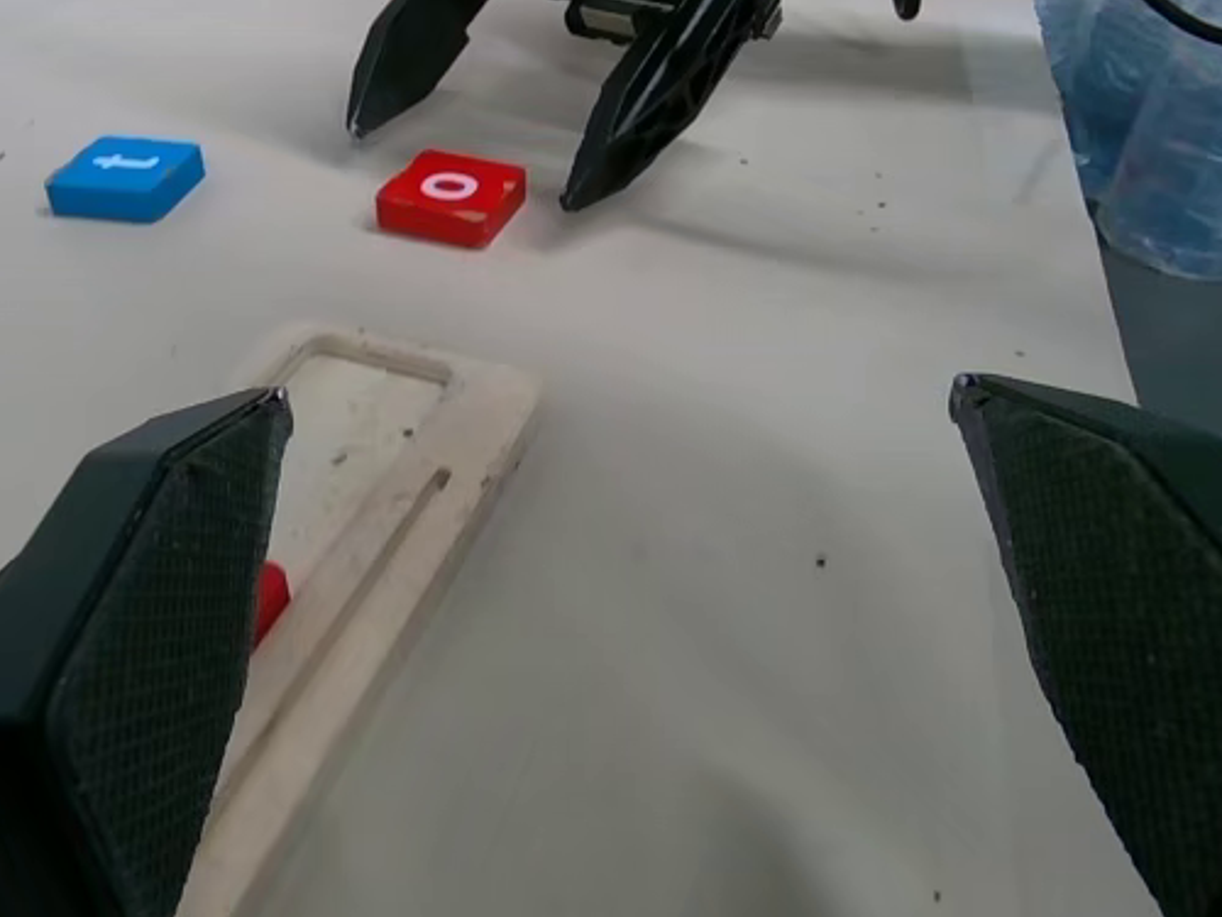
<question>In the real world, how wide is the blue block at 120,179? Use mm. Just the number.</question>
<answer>37</answer>
